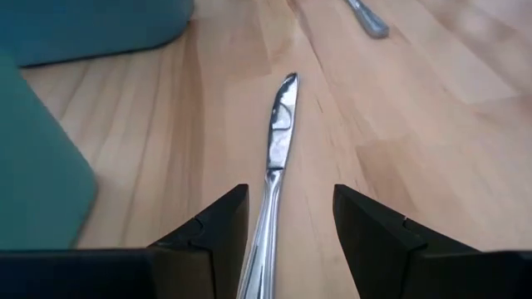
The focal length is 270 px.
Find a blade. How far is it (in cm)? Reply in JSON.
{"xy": [283, 111], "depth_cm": 21.3}
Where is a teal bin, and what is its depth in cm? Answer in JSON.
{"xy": [46, 175], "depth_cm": 14.4}
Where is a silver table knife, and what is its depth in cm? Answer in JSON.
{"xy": [255, 286], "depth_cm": 13.5}
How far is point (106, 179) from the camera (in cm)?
19.8
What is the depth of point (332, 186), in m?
0.170
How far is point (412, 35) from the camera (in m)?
0.264
